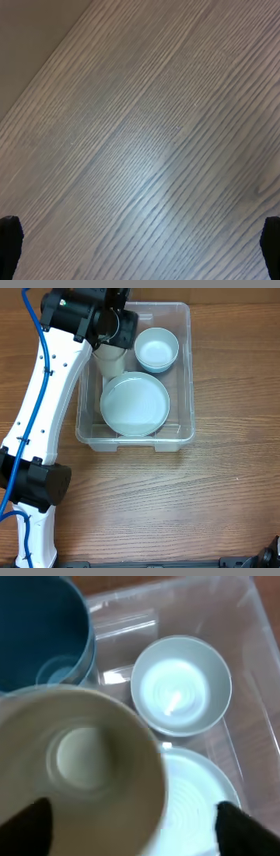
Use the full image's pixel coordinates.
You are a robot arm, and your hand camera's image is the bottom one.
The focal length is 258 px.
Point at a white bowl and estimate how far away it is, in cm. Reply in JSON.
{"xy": [181, 686], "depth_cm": 34.7}
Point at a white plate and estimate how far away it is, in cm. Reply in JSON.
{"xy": [203, 793], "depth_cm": 33.7}
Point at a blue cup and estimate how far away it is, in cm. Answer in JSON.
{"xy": [21, 634], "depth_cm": 22.0}
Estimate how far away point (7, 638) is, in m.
0.210
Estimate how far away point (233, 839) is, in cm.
7.8
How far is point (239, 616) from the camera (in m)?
0.278
